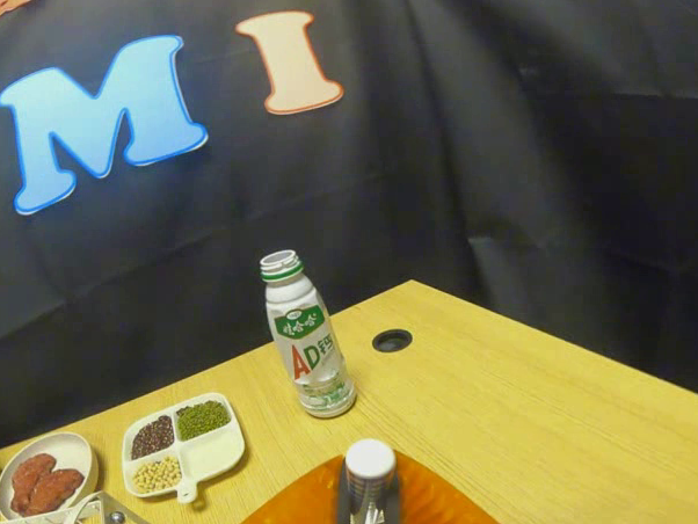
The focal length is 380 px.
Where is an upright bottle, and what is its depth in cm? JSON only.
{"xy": [308, 335], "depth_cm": 33.1}
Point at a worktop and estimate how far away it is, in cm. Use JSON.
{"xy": [546, 434], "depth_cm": 29.7}
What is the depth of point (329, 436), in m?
0.36
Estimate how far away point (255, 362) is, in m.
0.52
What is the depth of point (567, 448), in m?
0.28
